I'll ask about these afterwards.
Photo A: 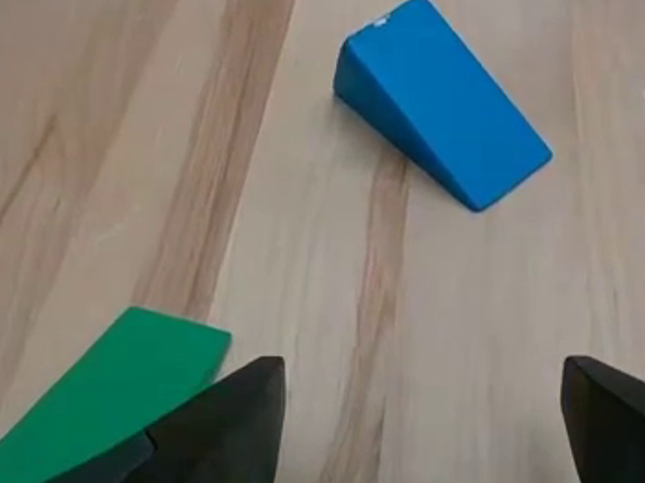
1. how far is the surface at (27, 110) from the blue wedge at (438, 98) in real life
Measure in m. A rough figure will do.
0.14
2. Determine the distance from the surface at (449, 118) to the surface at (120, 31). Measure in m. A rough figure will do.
0.13
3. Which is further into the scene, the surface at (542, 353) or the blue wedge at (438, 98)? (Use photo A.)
blue wedge at (438, 98)
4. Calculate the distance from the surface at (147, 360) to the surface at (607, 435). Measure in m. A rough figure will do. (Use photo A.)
0.10
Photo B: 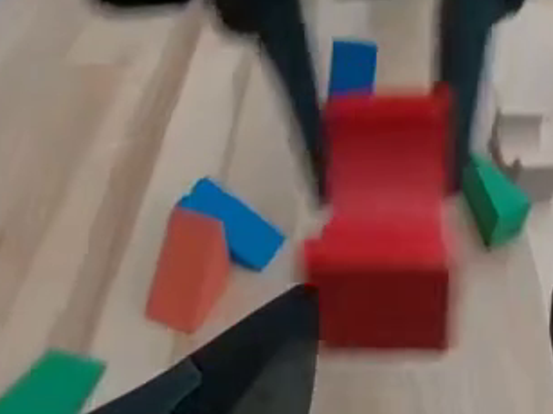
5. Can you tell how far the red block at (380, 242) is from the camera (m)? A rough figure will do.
0.12
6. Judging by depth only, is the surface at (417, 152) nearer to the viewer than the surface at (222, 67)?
Yes
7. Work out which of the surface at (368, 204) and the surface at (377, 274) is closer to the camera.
surface at (377, 274)
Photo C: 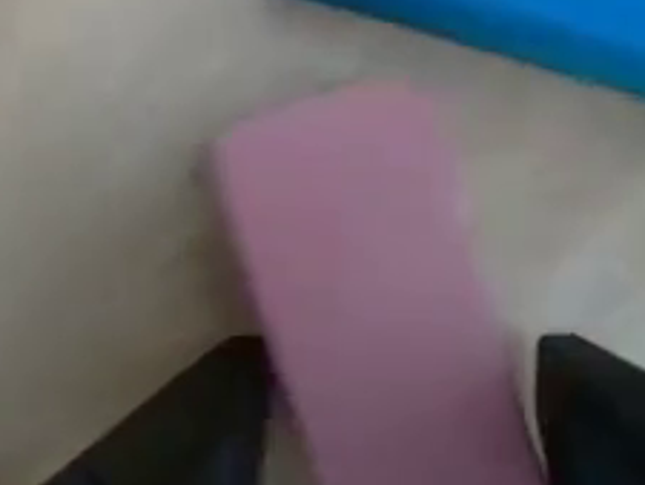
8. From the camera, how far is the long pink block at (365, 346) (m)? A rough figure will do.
0.10
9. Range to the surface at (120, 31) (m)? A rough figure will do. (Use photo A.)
0.22
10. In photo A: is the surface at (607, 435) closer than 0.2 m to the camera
Yes
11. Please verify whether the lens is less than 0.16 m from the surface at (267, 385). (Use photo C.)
Yes
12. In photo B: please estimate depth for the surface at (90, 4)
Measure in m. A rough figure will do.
0.54
